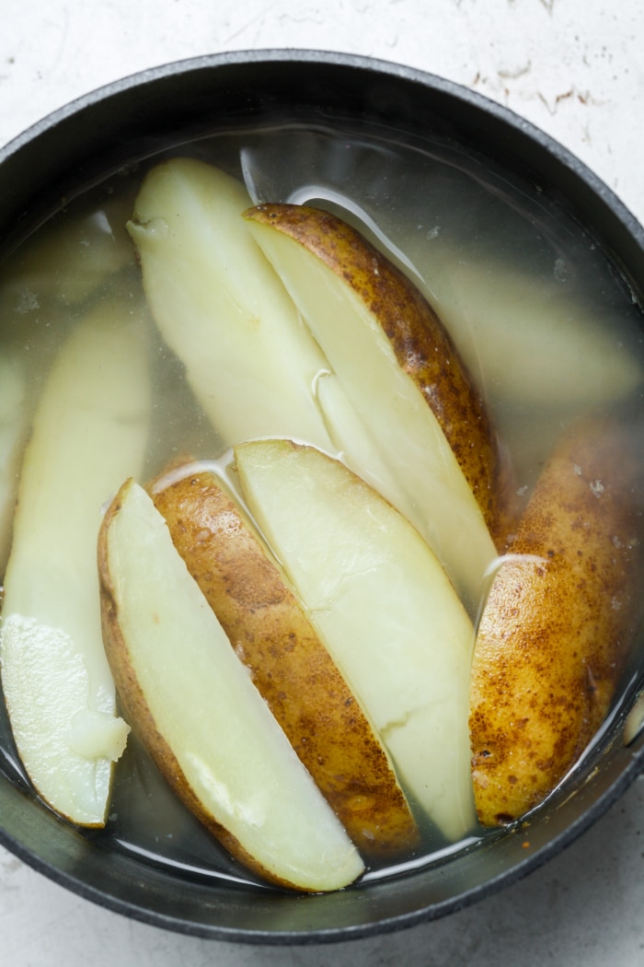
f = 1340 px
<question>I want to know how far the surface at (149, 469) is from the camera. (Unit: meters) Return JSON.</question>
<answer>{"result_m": 0.329}</answer>
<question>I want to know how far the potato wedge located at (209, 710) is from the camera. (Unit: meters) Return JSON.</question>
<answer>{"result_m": 0.310}</answer>
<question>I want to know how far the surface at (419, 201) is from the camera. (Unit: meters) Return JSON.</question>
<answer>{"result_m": 0.334}</answer>
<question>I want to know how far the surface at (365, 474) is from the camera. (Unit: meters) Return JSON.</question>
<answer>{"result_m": 0.322}</answer>
